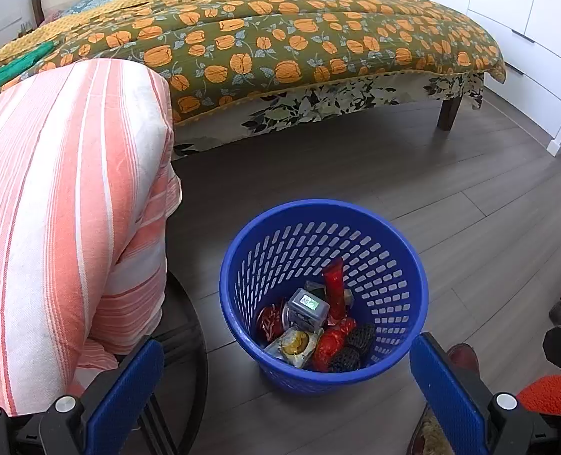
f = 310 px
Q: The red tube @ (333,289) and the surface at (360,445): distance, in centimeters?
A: 29.9 cm.
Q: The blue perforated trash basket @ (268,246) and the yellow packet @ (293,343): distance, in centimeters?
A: 16.1 cm.
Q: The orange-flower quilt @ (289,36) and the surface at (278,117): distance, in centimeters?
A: 21.8 cm.
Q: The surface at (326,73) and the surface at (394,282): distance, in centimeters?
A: 41.6 cm.
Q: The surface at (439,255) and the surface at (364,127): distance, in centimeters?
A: 55.5 cm.
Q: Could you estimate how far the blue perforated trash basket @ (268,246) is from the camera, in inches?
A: 17.7 in.
